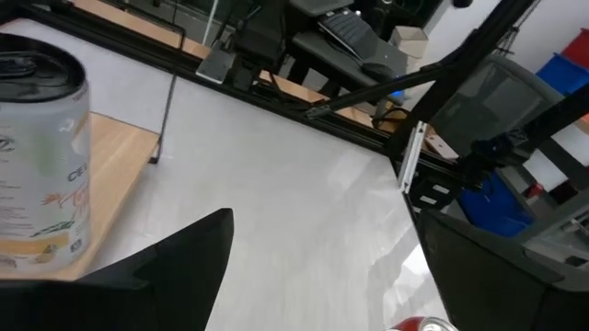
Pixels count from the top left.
Would moving the gripper 3 centimetres in its pointing direction leave it still before the can seen at (43, 85)?
[A] Yes
[B] No
[A]
Operator check: the can seen at (43, 85) left or right of TCP?
[A] right
[B] left
[B]
What is the vertical displacement of the can seen at (43, 85) from the gripper axis in the gripper's frame?
[A] up by 4.5 centimetres
[B] down by 4.5 centimetres
[A]
